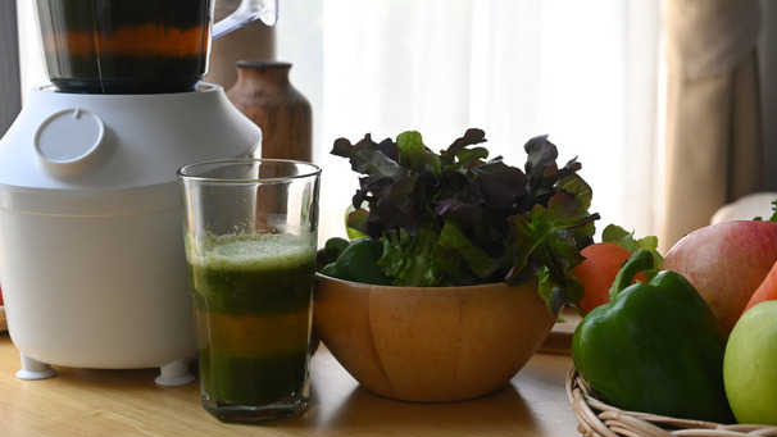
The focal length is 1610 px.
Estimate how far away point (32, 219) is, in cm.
93.8
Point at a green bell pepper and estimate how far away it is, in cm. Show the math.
Position in the image: (654, 347)
Endpoints: (609, 291), (722, 422)
Size in pixels = √((722 - 609)² + (422 - 291)²) = 173 px
True size ≈ 8.7 cm
Depth = focal length · true size / size in pixels = 1610 · 8.7 / 173 = 81.0 cm
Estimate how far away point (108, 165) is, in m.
0.939
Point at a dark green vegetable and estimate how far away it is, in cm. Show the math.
Position in the image: (472, 213)
Endpoints: (331, 151), (590, 241)
Size in pixels = √((590 - 331)² + (241 - 151)²) = 274 px
True size ≈ 15.5 cm
Depth = focal length · true size / size in pixels = 1610 · 15.5 / 274 = 91.1 cm
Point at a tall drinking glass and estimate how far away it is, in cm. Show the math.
Position in the image: (253, 283)
Endpoints: (248, 160), (255, 422)
Size in pixels = √((255 - 248)² + (422 - 160)²) = 262 px
True size ≈ 14.5 cm
Depth = focal length · true size / size in pixels = 1610 · 14.5 / 262 = 89.1 cm
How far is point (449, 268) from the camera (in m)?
0.919
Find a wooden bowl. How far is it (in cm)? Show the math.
Position in the image: (431, 335)
Endpoints: (316, 329), (544, 340)
Size in pixels = √((544 - 316)² + (340 - 329)²) = 228 px
True size ≈ 13.0 cm
Depth = focal length · true size / size in pixels = 1610 · 13.0 / 228 = 91.8 cm
